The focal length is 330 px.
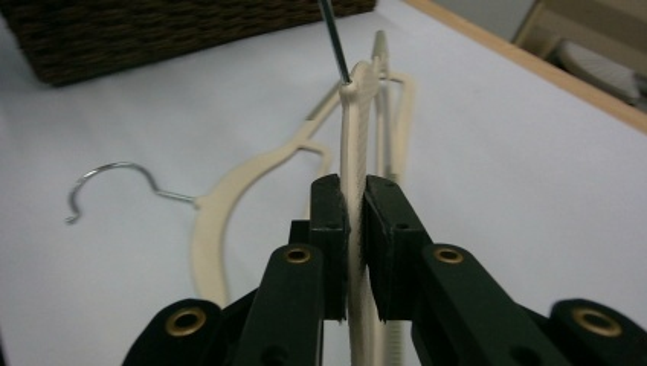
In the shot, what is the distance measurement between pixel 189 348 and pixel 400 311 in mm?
47

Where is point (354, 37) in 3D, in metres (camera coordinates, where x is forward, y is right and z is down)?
(0.381, 0.037, -0.168)

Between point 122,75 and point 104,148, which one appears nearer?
point 104,148

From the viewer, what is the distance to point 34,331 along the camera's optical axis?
157 mm

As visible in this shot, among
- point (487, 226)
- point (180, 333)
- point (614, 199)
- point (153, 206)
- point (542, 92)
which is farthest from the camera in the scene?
point (542, 92)

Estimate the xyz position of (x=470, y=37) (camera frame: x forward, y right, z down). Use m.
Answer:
(0.458, 0.206, -0.203)

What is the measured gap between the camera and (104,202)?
0.21 m

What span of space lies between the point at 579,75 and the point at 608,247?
1.71 meters

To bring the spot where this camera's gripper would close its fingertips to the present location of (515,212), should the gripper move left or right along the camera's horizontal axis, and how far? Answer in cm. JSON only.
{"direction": "right", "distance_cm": 13.3}

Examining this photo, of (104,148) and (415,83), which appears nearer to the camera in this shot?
(104,148)

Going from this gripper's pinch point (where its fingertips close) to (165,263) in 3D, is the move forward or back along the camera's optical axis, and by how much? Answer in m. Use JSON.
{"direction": "forward", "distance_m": 0.074}

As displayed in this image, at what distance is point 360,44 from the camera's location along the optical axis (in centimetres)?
37.2

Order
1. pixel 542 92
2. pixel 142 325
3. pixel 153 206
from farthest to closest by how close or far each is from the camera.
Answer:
pixel 542 92
pixel 153 206
pixel 142 325

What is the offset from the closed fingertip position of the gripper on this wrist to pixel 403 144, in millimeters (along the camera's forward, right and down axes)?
(162, 58, -39)

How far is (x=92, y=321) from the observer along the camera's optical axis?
6.41 inches

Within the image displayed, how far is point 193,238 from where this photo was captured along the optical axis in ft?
0.64

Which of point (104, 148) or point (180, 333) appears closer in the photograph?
point (180, 333)

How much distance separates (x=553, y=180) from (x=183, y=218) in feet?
0.93

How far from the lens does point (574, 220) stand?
0.24 meters

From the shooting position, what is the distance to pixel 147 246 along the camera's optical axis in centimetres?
19.1

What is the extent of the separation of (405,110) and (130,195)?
9.10 inches

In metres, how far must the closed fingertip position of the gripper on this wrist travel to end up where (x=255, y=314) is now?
0.06

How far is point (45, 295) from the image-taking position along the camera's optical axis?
0.551ft

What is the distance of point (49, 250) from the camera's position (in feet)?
0.60

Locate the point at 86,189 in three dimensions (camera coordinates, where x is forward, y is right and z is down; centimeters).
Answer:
(21.0, -15.1, 0.4)

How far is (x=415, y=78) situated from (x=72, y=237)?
0.32 metres

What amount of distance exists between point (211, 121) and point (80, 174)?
9.6cm
